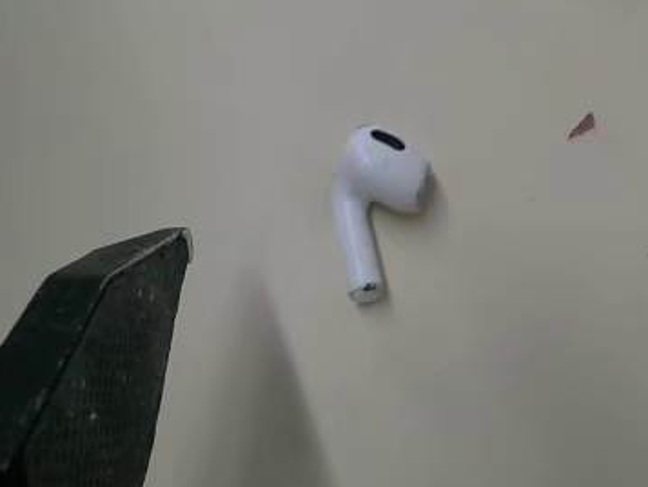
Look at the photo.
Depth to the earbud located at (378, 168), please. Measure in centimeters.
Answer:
13.0
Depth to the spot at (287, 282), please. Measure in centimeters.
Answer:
12.9
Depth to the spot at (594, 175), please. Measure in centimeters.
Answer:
12.5
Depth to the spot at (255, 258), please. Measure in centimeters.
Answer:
13.2
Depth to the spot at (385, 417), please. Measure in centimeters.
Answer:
11.7
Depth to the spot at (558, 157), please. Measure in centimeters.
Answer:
12.8
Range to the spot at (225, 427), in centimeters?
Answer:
12.1
